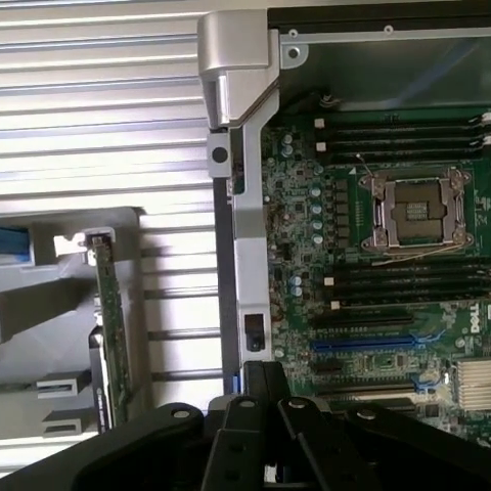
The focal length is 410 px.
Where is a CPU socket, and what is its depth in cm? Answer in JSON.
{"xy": [416, 209], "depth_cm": 35.5}
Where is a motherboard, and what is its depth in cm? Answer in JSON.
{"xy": [414, 229], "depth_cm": 35.5}
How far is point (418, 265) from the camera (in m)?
0.356
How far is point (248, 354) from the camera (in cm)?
21.0
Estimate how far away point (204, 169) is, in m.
0.376
